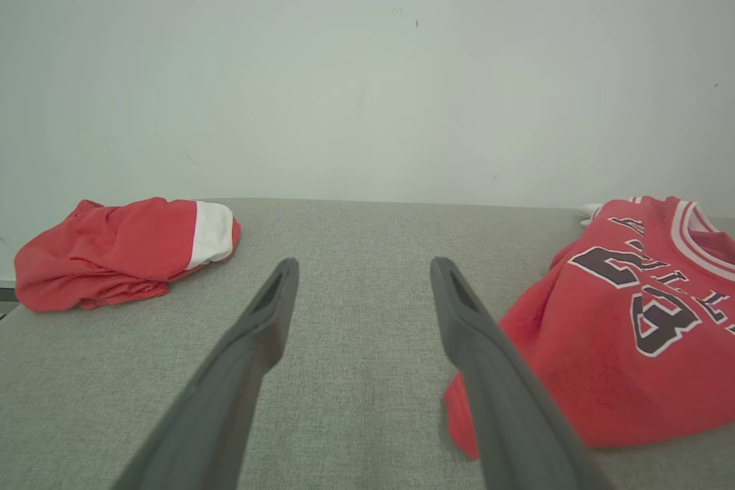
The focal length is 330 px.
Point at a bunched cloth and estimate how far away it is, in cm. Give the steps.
Location: (122, 248)
Endpoints: (14, 259), (236, 245)
Span in the image = √((236 − 14)² + (259 − 245)²) = 222 px
Real span ≈ 19.9 cm
Distance from the camera = focal length × real span / span in the image = 330 × 19.9 / 222 = 29.6 cm
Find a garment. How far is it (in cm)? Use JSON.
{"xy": [646, 327], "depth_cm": 22.4}
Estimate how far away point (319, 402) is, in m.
0.208
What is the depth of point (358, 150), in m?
0.611
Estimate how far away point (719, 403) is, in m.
0.188
